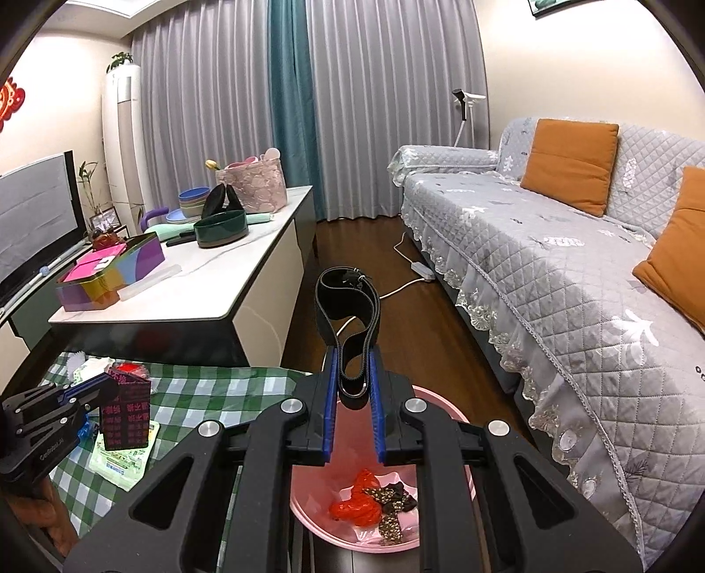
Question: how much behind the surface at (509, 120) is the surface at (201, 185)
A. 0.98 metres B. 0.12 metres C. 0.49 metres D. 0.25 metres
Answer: C.

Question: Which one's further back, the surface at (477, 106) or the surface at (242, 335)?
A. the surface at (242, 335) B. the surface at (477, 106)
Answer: B.

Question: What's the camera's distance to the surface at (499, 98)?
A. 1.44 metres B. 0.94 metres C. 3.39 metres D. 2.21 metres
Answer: A.

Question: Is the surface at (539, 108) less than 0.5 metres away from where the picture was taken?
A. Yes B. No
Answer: B.

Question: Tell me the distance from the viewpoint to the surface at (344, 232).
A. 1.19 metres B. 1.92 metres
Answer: B.

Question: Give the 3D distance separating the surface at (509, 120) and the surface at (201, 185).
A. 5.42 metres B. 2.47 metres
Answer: B.

